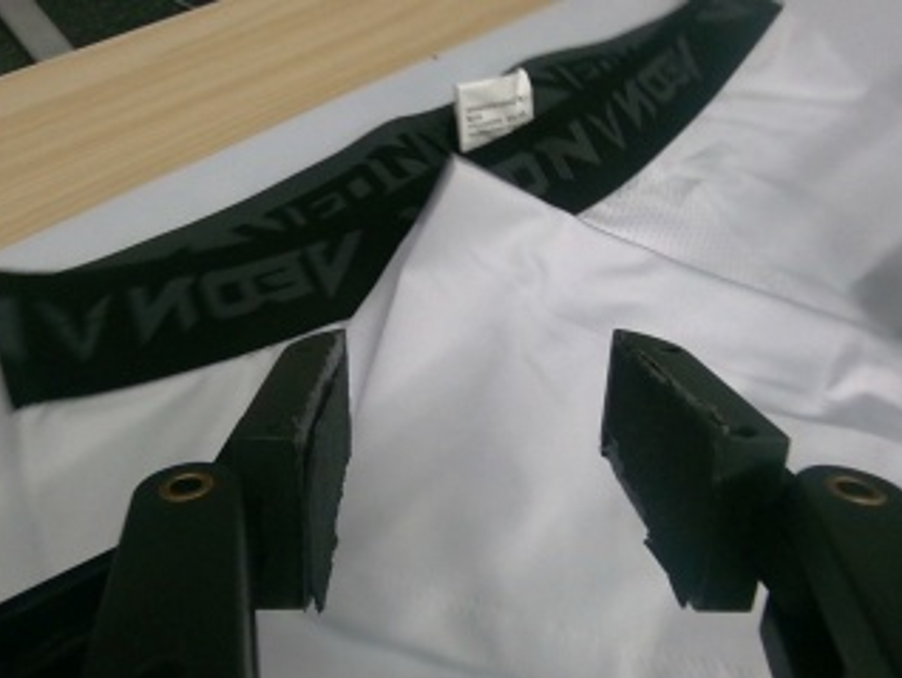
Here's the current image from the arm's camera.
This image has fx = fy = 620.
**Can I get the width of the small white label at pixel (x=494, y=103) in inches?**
It measures about 0.7 inches.

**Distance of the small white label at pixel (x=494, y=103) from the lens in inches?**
About 8.2 inches from the camera.

